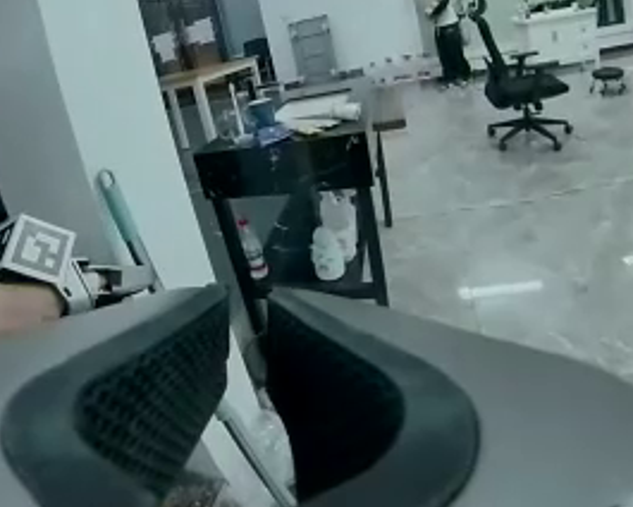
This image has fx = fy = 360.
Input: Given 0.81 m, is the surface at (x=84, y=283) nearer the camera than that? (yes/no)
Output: Yes.
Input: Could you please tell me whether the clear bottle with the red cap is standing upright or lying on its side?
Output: The bottle is standing upright.
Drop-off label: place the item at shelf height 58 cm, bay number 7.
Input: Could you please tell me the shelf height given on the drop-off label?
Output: 58 cm
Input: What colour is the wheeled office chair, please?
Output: The office chair is black.
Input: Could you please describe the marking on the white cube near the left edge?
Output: A square, blocky grey-and-white code pattern
